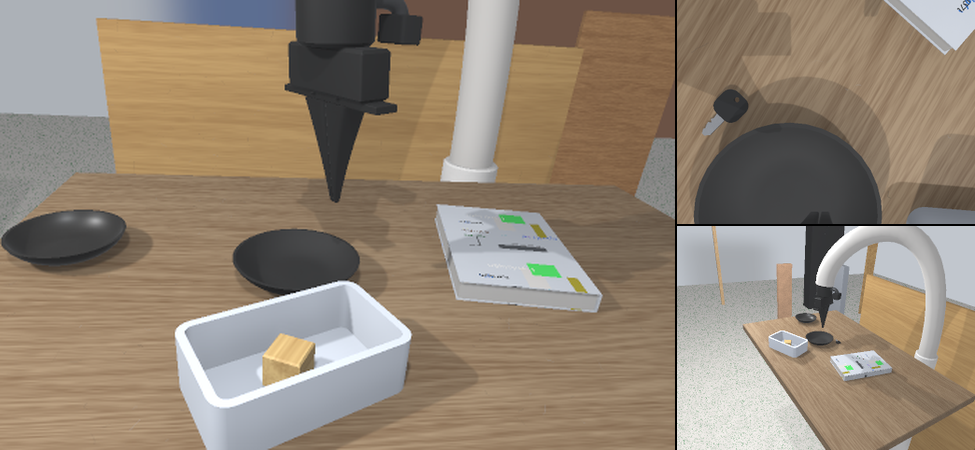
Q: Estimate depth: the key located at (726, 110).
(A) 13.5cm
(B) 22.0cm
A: B
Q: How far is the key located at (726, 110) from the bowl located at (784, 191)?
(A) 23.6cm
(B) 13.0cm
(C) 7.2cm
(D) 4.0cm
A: C
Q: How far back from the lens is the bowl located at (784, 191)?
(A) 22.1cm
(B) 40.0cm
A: A
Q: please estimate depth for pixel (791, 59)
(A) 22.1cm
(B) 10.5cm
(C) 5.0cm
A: A
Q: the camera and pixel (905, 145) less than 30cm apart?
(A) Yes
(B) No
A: A
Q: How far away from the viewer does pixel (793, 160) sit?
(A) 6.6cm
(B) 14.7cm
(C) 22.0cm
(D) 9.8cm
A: C
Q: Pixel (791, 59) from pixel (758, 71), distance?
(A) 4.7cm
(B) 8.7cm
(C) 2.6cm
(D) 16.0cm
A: C
